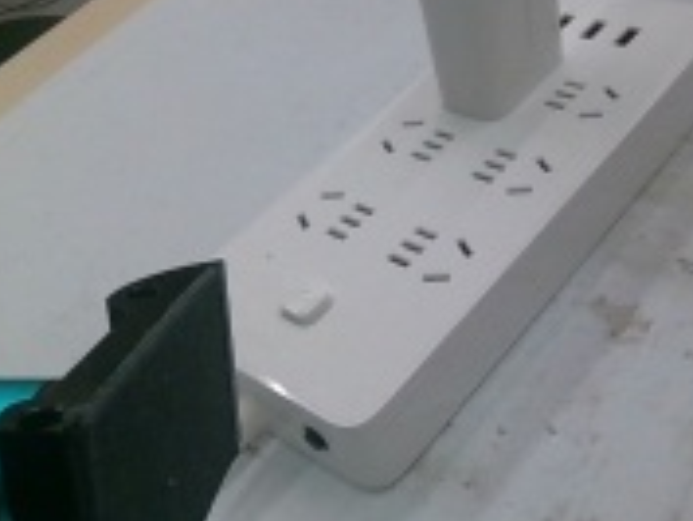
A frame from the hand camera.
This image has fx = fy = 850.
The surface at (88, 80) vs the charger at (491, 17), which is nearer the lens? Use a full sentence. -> Of the surface at (88, 80) and the charger at (491, 17), the one in front from the camera's view is the charger at (491, 17).
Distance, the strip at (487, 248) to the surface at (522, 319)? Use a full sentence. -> The surface at (522, 319) lies at a distance from the strip at (487, 248) of about 2.5 cm.
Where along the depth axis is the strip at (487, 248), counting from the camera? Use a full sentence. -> The strip at (487, 248) lies at roughly 24.4 cm from the camera.
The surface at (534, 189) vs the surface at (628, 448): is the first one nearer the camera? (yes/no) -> No
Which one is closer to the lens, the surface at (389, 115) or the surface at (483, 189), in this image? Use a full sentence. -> Comparing the surface at (389, 115) with the surface at (483, 189), the nearer to the camera is the surface at (483, 189).
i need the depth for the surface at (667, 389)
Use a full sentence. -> The surface at (667, 389) appears at a camera distance of 22.5 cm.
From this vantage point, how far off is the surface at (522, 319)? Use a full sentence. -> Along the camera's viewing axis, the surface at (522, 319) is 24.9 cm out.
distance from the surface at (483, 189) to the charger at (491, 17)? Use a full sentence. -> Measured in 3D, the distance from the surface at (483, 189) to the charger at (491, 17) is 5.6 cm.
